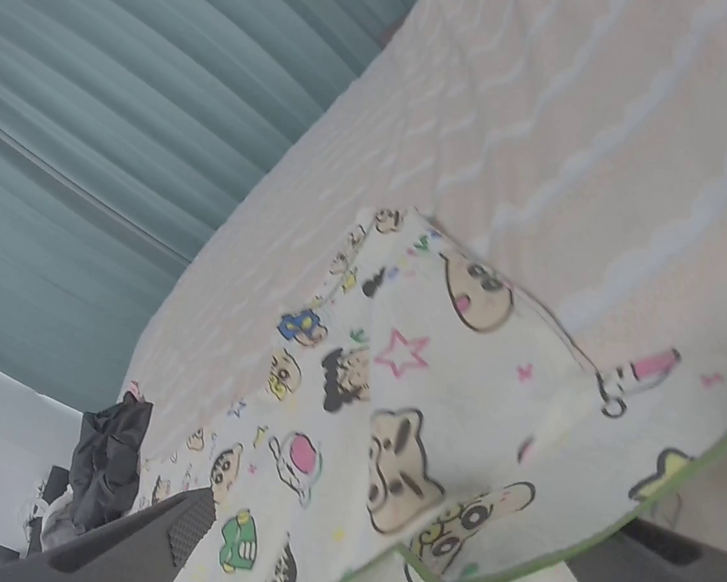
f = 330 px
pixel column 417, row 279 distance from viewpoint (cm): 18.1
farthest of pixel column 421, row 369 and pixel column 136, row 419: pixel column 136, row 419
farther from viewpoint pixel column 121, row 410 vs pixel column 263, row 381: pixel column 121, row 410
